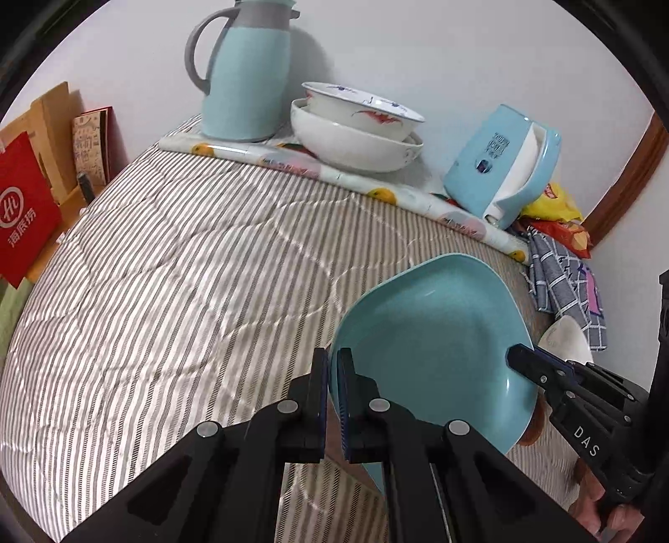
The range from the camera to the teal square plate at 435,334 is 15.4 cm.
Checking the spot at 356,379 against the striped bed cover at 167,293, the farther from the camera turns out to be the striped bed cover at 167,293.
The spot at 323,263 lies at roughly 24.3 cm from the camera.
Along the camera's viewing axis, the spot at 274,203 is 27.3 cm out.
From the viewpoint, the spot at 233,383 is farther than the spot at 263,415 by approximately 9.7 cm.
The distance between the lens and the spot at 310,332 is 20.3 cm.
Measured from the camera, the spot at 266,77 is 25.2 cm away.
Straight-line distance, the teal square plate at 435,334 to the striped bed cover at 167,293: 21.0 cm.
